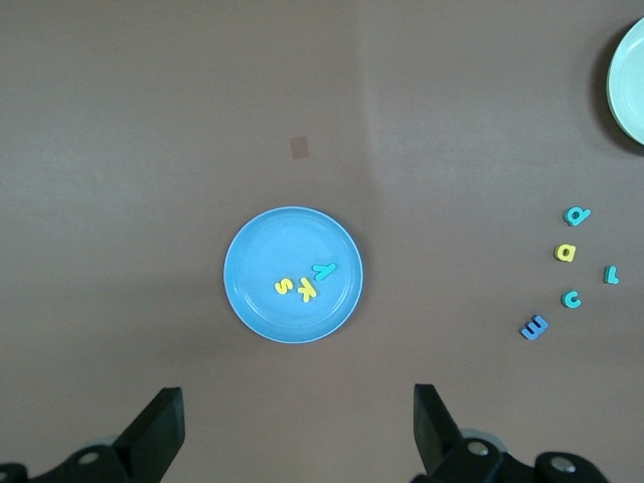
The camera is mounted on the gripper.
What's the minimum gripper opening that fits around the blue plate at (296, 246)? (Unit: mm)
~197 mm

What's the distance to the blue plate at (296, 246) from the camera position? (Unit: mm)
~569 mm

